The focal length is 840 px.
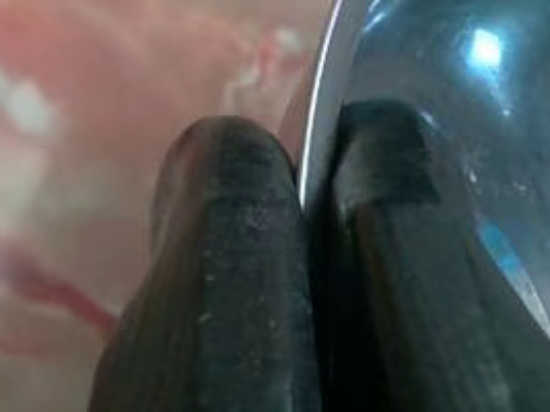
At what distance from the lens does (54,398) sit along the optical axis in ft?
0.596

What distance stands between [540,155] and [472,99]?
0.032 m

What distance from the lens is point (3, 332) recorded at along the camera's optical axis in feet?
0.593

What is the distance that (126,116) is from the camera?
9.49 inches

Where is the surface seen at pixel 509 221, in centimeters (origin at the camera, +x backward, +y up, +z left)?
(-21.9, -0.4, -6.0)

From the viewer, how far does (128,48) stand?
0.258 metres

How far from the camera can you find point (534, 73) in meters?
0.214

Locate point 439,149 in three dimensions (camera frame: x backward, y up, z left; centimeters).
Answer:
(-9.4, 0.6, -1.8)

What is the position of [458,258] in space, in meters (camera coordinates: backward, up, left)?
(-0.072, -0.004, -0.015)

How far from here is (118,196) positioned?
0.223 meters

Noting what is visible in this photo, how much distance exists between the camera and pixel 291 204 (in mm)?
81

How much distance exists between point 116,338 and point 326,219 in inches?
1.09

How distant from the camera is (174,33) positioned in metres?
0.278

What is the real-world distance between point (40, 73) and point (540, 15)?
0.134 m

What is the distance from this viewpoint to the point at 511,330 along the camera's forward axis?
68mm
